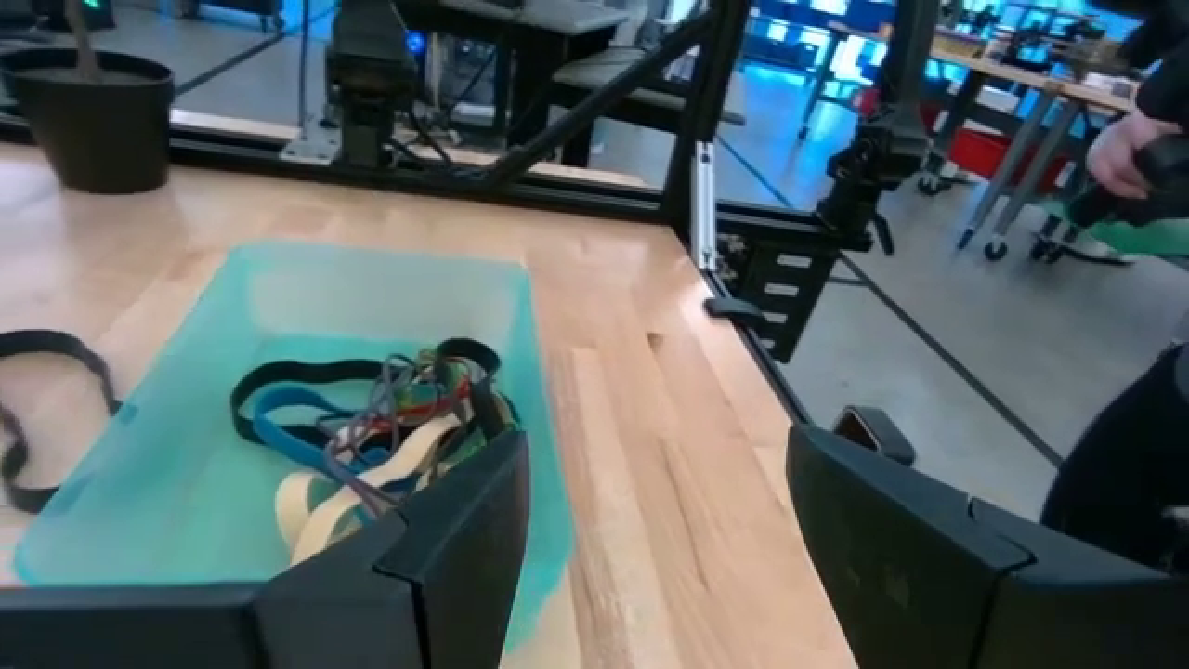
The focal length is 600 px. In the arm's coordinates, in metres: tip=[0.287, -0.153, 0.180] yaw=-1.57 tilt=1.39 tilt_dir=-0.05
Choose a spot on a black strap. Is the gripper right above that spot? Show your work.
Black strap: at (23, 342)
Going straight down, the gripper lands: below the picture
Gap right in the picture ≈ -0.320 m
Gap up in the picture ≈ 0.221 m
Picture right, in the arm's axes = (cos(yaw), sin(yaw)) = (cos(-1.57), sin(-1.57)) = (0.001, -1.000)
Picture up, in the arm's axes = (-sin(yaw), cos(yaw)) = (1.000, 0.001)
Move = gap right * picture right + gap up * picture up = -0.320 * (0.001, -1.000) + 0.221 * (1.000, 0.001) = (0.221, 0.320) m
Goal = tip + move = (0.287, -0.153) + (0.221, 0.320) = (0.508, 0.167) m
Distance to move = sqrt(0.221^2 + 0.320^2) = 0.389 m
Lined up (within 0.02 m)? 0.389 >= 0.02, so no
